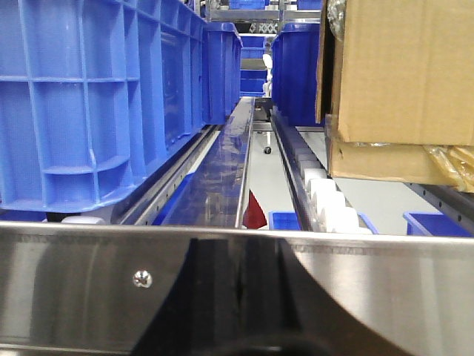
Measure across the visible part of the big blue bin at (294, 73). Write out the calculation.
Actual size: about 17.0 cm
Opposite edges: (294, 23), (296, 125)
Apparent size = sqrt((296 - 294)^2 + (125 - 23)^2) = 102 px
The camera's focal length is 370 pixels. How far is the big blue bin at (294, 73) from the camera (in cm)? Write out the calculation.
Distance from the camera = focal length * actual size / apparent size = 370 * 17.0 / 102 = 61.7 cm
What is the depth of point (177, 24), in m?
0.42
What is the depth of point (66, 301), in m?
0.18
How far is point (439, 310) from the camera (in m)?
0.19
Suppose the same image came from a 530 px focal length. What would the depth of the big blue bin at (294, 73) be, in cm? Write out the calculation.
Distance from the camera = focal length * actual size / apparent size = 530 * 17.0 / 102 = 88.3 cm
